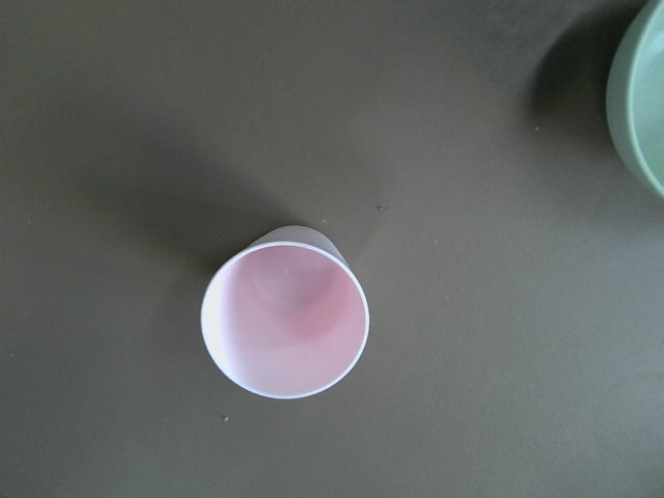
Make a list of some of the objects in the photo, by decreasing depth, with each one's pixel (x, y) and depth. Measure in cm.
- pink plastic cup: [286, 316], 29.4 cm
- light green bowl: [635, 101], 26.9 cm

